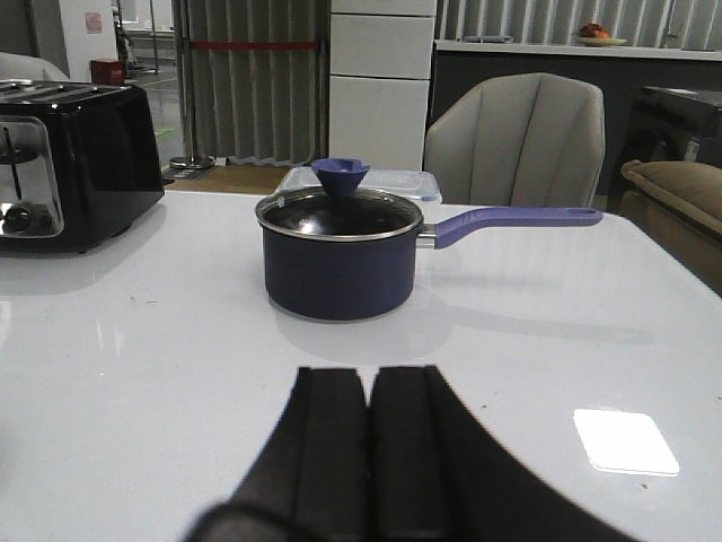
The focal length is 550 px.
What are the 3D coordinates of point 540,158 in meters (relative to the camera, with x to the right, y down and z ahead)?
(0.505, -0.273, 1.535)

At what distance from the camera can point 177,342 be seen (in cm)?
50.0

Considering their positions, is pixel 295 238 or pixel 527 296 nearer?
pixel 295 238

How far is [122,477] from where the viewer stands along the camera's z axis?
0.35 meters

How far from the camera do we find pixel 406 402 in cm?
10.3

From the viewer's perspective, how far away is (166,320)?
53.6 cm

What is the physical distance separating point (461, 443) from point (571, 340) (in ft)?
1.58

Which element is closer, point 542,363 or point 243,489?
point 243,489

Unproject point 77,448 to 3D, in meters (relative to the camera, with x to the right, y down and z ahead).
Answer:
(-0.187, 0.127, 0.374)

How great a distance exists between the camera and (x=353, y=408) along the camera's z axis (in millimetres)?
98

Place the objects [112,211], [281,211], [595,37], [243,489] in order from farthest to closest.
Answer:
[595,37]
[112,211]
[281,211]
[243,489]

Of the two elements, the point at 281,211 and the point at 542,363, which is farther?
the point at 281,211

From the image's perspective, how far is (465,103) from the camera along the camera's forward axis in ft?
5.22

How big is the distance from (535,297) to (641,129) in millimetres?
1795

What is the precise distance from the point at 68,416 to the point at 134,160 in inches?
17.34

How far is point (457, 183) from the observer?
163.3 centimetres

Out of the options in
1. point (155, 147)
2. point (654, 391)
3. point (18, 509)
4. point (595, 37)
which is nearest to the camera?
point (18, 509)

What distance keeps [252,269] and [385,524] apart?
594 millimetres

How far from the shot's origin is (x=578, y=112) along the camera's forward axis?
146.3cm

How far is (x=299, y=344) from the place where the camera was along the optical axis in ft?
1.65

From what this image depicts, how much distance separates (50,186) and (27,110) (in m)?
0.08

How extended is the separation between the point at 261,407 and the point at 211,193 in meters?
0.58

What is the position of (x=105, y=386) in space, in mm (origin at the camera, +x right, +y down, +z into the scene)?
(-196, 100, 436)
